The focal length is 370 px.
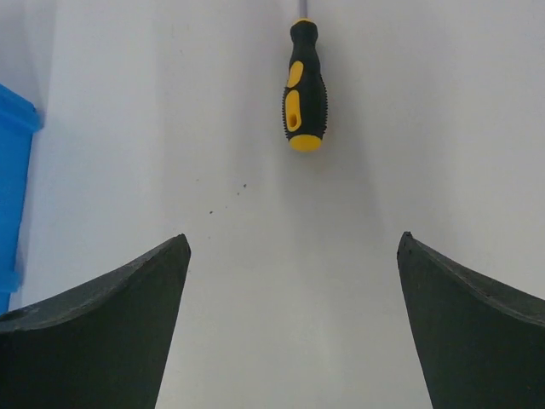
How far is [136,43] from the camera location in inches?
13.02

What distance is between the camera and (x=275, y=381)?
21.7 centimetres

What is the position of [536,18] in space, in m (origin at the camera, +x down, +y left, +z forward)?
(-0.125, -0.177, 0.232)

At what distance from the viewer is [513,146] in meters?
0.214

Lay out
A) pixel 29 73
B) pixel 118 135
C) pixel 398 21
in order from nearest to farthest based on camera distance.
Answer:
pixel 398 21, pixel 118 135, pixel 29 73

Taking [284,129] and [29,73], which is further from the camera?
[29,73]

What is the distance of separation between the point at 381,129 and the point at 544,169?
100 mm

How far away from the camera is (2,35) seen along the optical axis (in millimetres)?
388

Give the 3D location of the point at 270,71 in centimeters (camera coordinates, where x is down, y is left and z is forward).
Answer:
(-10.2, 0.1, 28.1)

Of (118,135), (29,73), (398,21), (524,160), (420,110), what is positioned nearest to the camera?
(524,160)

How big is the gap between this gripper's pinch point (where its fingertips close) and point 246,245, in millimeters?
101

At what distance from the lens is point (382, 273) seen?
0.216 m

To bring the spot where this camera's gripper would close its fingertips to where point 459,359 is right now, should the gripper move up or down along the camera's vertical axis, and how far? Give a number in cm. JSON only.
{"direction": "down", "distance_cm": 2.4}

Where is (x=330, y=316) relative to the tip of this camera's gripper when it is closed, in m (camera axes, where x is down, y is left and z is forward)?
(0.050, -0.027, 0.069)

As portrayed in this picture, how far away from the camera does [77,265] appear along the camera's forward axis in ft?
0.922

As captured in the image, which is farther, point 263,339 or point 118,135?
point 118,135

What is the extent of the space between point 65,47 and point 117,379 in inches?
14.20

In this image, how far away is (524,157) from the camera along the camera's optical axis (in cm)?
21.1

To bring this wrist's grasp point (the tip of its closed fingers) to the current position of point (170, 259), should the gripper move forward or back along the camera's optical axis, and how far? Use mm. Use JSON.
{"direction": "back", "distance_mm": 19}

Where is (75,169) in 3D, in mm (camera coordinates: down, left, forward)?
(-28, 160, 308)

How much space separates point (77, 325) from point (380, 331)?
173 millimetres

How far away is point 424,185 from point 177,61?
222 millimetres

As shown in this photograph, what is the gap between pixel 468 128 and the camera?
22.5 cm

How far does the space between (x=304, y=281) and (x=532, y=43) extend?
0.216m

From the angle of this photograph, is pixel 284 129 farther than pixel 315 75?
Yes

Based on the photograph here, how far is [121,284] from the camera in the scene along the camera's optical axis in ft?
0.323

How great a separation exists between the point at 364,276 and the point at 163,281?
0.134 meters
